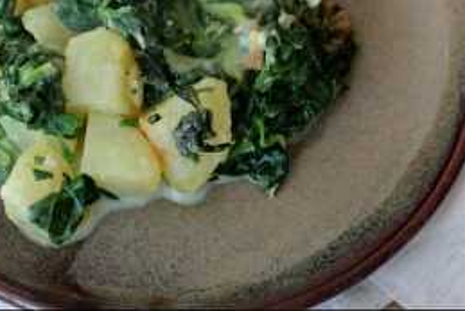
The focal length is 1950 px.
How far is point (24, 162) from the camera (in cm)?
70.9
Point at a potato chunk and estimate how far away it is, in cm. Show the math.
Pixel: (171, 119)
Edge pixels: (173, 186), (209, 78)
Size in pixels = sqrt((209 - 173)**2 + (186 - 78)**2) = 114 px
Physical size ~ 4.1 cm
Distance = focal length * physical size / size in pixels = 1950 * 4.1 / 114 = 70.1 cm
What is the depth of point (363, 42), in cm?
77.2
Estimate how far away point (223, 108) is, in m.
0.71
